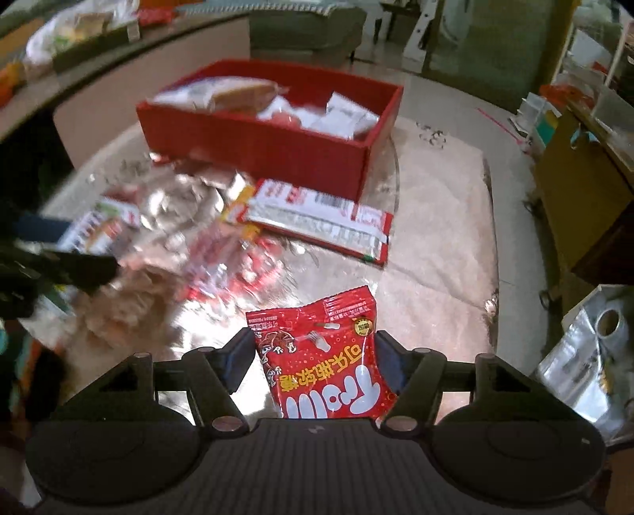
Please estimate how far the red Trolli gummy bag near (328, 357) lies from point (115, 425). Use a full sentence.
In the real scene, the red Trolli gummy bag near (328, 357) and point (115, 425) are separated by 9.3 cm, point to point.
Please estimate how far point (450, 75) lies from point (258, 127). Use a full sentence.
In the real scene, point (450, 75) and point (258, 127) are separated by 182.2 cm, point to point.
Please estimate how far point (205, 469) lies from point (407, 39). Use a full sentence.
In the real scene, point (205, 469) and point (407, 39) are separated by 299.6 cm, point to point.
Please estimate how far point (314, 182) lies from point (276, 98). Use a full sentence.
In the real scene, point (314, 182) and point (276, 98) are separated by 14.2 cm, point to point.
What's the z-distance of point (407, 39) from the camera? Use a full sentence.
The photo places point (407, 39) at a depth of 199.5 cm.
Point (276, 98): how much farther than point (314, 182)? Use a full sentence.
Point (276, 98) is farther from the camera than point (314, 182) by 4.5 cm.
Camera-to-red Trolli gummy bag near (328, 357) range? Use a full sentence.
The distance from the camera to the red Trolli gummy bag near (328, 357) is 12.5 cm.
